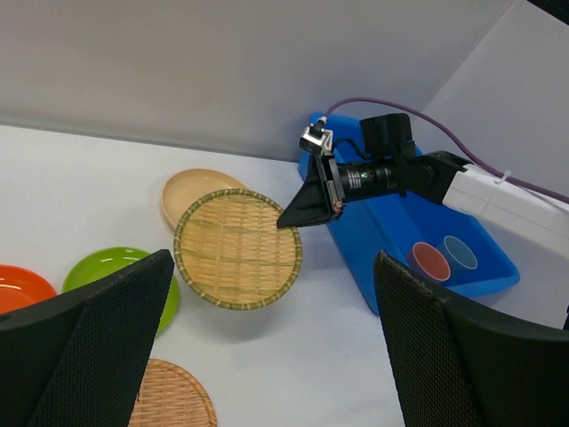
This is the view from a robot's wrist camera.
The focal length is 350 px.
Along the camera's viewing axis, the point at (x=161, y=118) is 72.3 centimeters out.
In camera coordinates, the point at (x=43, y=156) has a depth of 58.5 centimeters.
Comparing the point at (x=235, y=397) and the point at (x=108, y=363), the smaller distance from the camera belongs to the point at (x=108, y=363).
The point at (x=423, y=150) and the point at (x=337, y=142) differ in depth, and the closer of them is the point at (x=337, y=142).
